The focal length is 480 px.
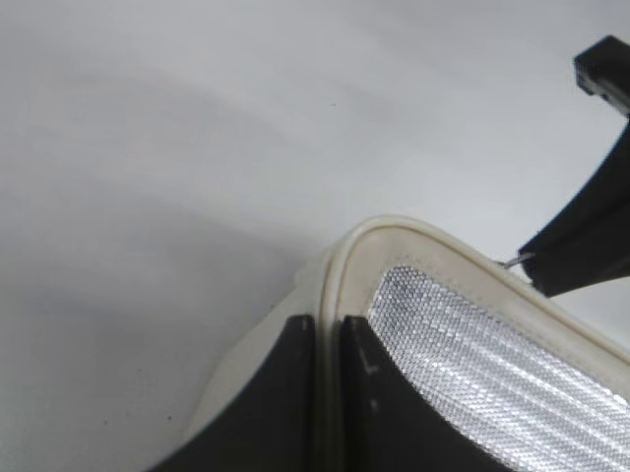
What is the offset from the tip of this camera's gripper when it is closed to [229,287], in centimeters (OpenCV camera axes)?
(-4.8, 0.1, 14.0)

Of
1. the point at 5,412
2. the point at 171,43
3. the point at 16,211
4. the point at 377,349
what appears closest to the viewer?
the point at 377,349

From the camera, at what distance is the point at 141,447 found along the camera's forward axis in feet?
0.71

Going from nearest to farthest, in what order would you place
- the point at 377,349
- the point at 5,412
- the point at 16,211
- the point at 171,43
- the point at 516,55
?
the point at 377,349 → the point at 5,412 → the point at 16,211 → the point at 171,43 → the point at 516,55

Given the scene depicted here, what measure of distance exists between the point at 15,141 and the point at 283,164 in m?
0.14

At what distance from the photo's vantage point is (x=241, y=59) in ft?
1.05

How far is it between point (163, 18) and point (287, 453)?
30.9cm

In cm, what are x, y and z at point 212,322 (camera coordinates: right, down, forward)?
(-5.3, 5.3, 24.9)

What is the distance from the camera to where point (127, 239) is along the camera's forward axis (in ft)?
0.82

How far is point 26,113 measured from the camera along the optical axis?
0.850ft

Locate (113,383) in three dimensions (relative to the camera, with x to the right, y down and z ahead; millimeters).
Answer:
(-92, 75, 224)

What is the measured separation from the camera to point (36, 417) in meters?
0.21

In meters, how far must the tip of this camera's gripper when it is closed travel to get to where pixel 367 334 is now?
0.02

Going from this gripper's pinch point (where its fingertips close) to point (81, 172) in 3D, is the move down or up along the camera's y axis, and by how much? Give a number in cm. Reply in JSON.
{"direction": "up", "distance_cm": 6.0}

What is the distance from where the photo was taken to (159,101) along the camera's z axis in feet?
0.95

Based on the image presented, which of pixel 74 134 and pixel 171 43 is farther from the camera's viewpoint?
pixel 171 43

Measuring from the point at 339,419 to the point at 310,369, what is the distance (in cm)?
1.3

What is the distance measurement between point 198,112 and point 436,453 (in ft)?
0.86

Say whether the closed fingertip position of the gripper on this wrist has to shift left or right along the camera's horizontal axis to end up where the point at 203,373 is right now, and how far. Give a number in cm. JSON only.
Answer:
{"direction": "left", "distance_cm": 5.7}

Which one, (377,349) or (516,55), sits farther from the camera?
(516,55)

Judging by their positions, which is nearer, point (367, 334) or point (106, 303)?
point (367, 334)

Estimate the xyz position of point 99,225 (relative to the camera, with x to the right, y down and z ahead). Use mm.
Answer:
(-110, 3, 249)

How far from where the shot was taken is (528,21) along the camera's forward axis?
45.1cm

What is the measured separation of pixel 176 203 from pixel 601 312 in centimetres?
29.6

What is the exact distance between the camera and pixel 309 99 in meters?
0.33

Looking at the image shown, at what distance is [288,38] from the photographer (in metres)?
0.34

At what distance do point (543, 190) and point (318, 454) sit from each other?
33.3 centimetres
